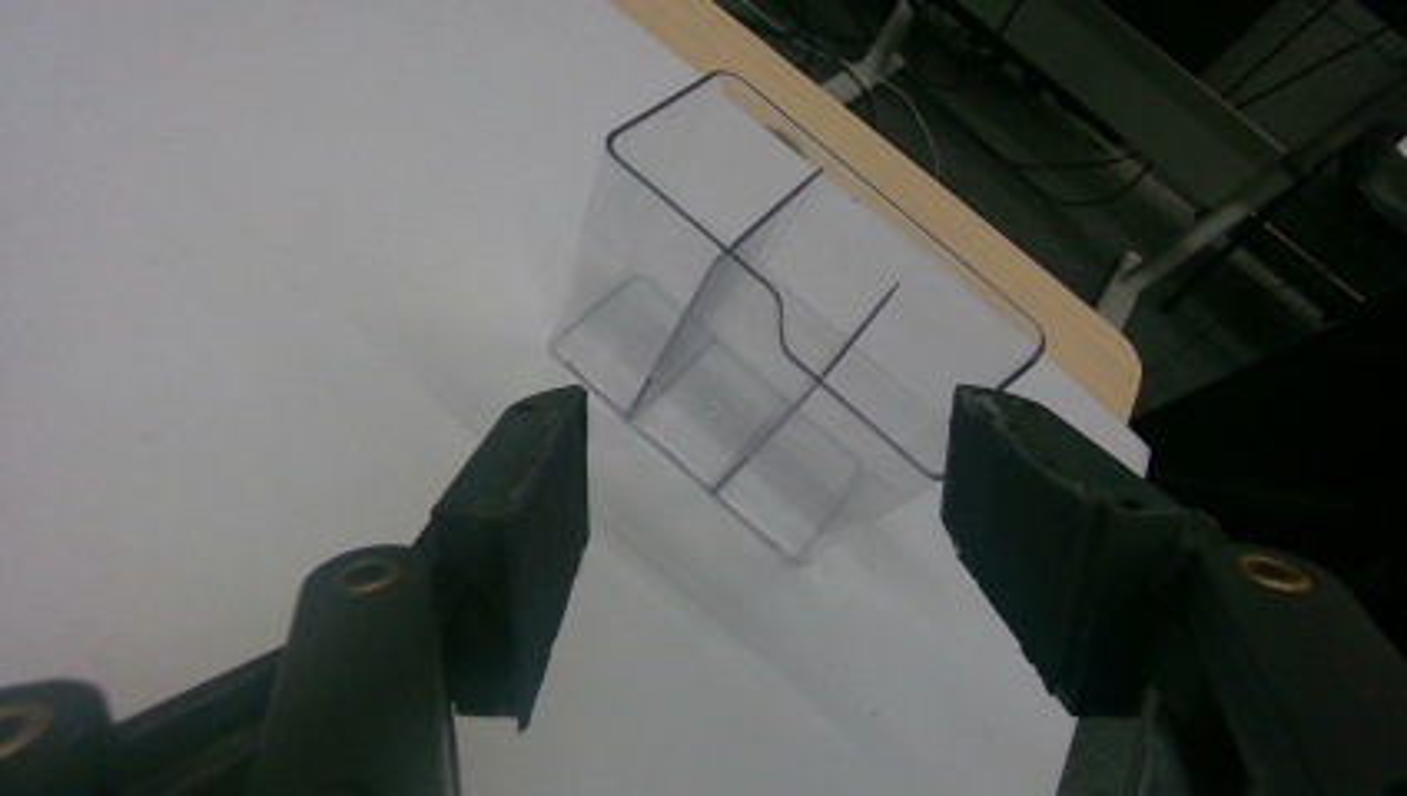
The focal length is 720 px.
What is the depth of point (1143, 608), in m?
0.069
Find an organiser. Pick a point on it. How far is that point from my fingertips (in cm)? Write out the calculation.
Where the fingertips would meet: at (759, 439), depth ≈ 11.2 cm
Organiser: at (711, 293), depth ≈ 20.3 cm
Forward = object depth - fingertip depth = 20.3 - 11.2 = 9.1 cm
Right of the fingertips ≈ -0.6 cm
Down from the fingertips ≈ -3.6 cm
Total distance = √(forward² + right² + down²) = √(9.1² + (-0.6)² + (-3.6)²) = 9.8 cm
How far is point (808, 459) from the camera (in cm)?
22.3
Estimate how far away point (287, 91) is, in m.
0.285
